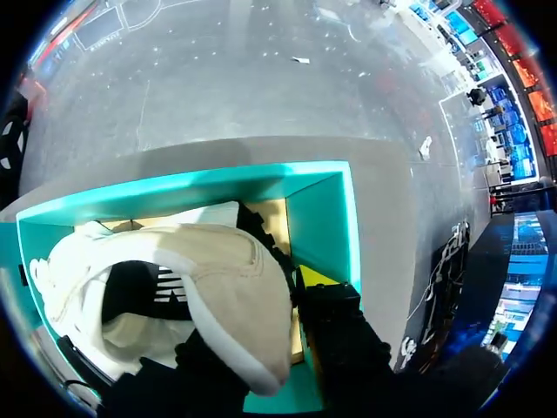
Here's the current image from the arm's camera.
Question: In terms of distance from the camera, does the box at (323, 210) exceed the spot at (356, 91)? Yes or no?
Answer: no

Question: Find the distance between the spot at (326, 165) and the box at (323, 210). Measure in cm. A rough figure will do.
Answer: Close to 4 cm.

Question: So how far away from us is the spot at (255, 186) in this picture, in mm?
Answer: Its depth is about 117 mm.

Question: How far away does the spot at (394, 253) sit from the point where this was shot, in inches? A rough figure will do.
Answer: Approximately 11 in.

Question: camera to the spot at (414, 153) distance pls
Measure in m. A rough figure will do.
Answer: That's 1.46 m.

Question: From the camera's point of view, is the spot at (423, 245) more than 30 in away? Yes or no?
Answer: yes

